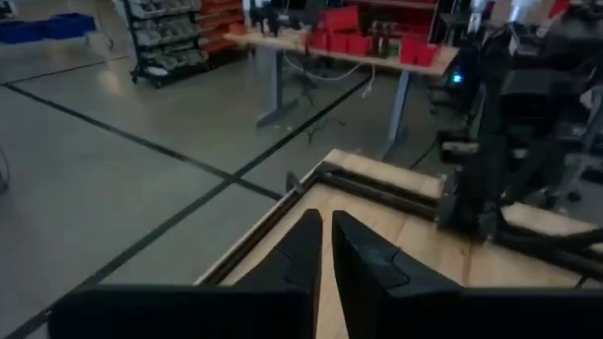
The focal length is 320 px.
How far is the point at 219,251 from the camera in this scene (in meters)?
1.884

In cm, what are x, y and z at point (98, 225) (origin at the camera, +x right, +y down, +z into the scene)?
(-132.2, 36.2, 205.6)

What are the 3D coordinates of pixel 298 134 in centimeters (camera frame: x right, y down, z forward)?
(-3.4, -34.5, 316.2)

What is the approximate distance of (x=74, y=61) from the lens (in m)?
4.879

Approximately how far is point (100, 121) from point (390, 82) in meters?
3.578

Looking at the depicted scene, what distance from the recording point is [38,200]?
224.2 centimetres

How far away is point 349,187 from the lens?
83.6 cm

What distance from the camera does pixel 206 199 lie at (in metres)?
2.296

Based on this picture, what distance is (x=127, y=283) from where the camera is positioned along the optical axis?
168.6 cm

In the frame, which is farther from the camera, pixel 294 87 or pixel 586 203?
pixel 294 87

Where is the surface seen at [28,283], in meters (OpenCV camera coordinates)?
(-1.446, 0.602, 1.670)

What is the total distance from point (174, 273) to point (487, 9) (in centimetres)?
237.8

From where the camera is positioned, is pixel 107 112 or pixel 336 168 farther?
pixel 107 112

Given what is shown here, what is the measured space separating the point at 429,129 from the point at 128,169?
2834mm

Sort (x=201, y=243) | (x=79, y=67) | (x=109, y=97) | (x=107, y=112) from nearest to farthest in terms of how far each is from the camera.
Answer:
(x=201, y=243) → (x=107, y=112) → (x=109, y=97) → (x=79, y=67)

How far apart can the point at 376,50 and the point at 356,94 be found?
65.92 inches

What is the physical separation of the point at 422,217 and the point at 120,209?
211.0 cm

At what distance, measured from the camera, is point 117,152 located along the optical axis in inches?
110.70

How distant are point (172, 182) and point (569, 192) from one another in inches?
116.32

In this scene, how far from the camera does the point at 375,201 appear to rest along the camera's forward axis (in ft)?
2.642

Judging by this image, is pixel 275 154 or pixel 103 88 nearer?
pixel 275 154

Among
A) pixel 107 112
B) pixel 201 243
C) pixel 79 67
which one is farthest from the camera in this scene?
pixel 79 67

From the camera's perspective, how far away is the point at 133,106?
363.0 centimetres
